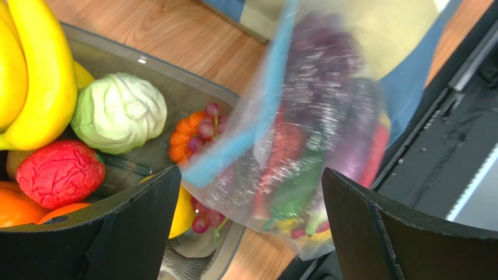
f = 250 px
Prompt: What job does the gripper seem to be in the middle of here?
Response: It seems to be handling a clear bag of colorful toy produce next to a tray of fruit and vegetables.

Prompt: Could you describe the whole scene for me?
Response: A gray tray on a wooden surface holds what look like toy fruits and vegetables, including bananas, a pale green cabbage and grapes. Beside it is a clear plastic bag with a blue strip and colorful items inside, blurred as if moving. Two dark gripper fingers reach in from the bottom of the view.

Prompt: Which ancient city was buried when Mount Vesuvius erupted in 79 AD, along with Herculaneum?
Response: Pompeii was buried in that eruption along with Herculaneum.

Prompt: Along the gripper's pointing direction, how far is the fingertip plane from the zip-top bag at (315, 128)? Answer in cm.
Response: 8.2

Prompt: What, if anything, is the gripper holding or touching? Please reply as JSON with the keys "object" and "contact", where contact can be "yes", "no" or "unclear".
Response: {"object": "clear plastic bag with colorful items inside", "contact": "unclear"}

Prompt: Relative to the gripper, how far over to the left or right is the zip-top bag at (315, 128)? Answer in cm. Use signs: + is left.
Response: -6.0

